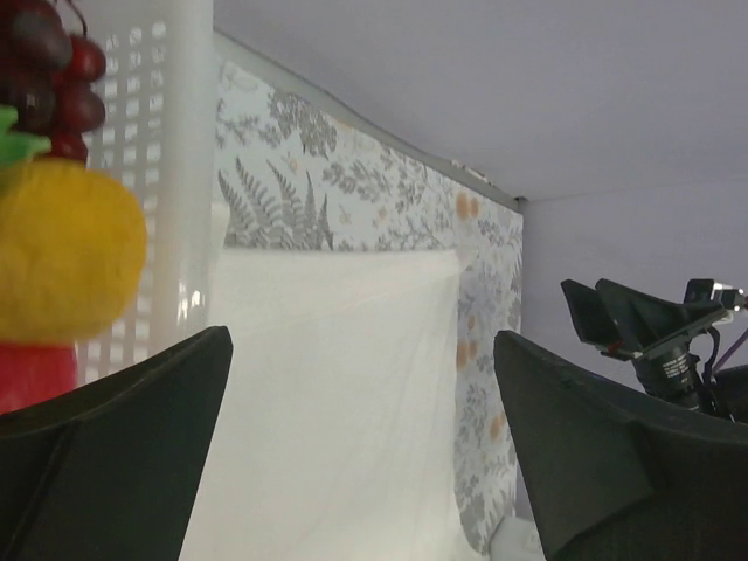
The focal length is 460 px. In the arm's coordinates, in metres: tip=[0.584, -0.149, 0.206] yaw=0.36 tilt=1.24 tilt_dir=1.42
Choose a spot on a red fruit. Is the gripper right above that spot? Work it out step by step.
Red fruit: pixel (82, 111)
Spot straight below the gripper: (99, 334)
Offset right in the image ≈ -0.047 m
Offset up in the image ≈ 0.088 m
Image right, in the arm's axes = (cos(yaw), sin(yaw)) = (cos(0.36), sin(0.36)) = (0.936, 0.352)
Image up, in the arm's axes = (-sin(yaw), cos(yaw)) = (-0.352, 0.936)
Move = offset right × image right + offset up × image up = -0.047 × (0.936, 0.352) + 0.088 × (-0.352, 0.936) = (-0.075, 0.066) m
Goal = tip + move = (0.584, -0.149) + (-0.075, 0.066) = (0.509, -0.083) m
Distance to move = √((-0.075)² + 0.066²) = 0.100 m
Lined up (within 0.02 m)? 0.100 ≥ 0.02, so no
